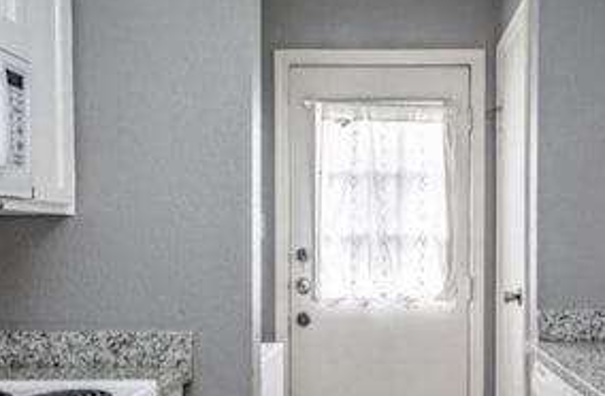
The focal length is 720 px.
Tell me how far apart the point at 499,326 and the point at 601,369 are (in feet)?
4.53

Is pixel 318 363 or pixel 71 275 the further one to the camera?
pixel 318 363

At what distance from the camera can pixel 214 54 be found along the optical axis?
2200 mm

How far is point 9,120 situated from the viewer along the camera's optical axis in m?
1.73

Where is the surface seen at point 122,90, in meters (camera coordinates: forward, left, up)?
(2.23, 0.52, 0.31)

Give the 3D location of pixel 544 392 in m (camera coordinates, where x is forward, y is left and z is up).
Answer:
(2.11, -0.74, -0.59)

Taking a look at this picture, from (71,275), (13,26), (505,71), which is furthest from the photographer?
(505,71)

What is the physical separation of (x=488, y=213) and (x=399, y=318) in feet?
2.08

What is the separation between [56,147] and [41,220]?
243 mm

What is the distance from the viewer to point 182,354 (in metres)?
2.14

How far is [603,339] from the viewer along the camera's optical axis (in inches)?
89.9

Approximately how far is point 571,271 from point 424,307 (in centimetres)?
102

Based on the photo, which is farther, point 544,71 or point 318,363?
point 318,363

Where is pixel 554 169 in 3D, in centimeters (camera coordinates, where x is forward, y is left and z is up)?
(239, -85, 10)

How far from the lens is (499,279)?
3148mm

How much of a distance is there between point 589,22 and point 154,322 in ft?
5.62

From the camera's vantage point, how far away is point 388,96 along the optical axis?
3383 millimetres

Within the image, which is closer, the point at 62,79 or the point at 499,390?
the point at 62,79

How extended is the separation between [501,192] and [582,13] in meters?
0.97

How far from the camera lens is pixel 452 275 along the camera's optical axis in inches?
129

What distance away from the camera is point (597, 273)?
234cm

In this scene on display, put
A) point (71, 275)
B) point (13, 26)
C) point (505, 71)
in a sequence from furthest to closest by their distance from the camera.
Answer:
point (505, 71)
point (71, 275)
point (13, 26)

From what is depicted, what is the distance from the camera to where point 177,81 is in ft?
7.26
